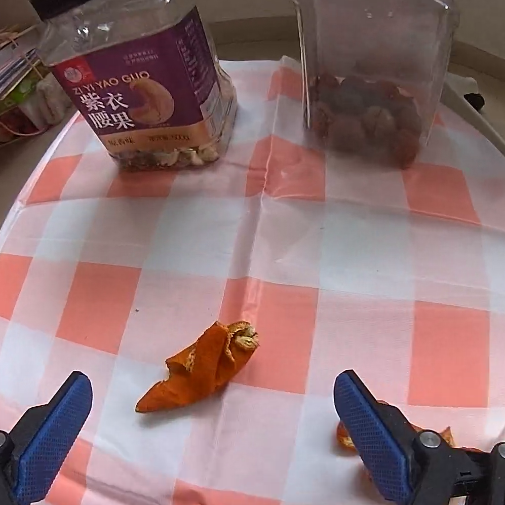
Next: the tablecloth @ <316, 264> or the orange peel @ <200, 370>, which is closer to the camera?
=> the orange peel
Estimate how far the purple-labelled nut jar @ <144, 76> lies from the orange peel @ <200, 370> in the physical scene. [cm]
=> 15.9 centimeters
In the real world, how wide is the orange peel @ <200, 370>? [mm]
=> 27 millimeters
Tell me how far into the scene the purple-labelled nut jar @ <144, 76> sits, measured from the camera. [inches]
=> 5.6 inches
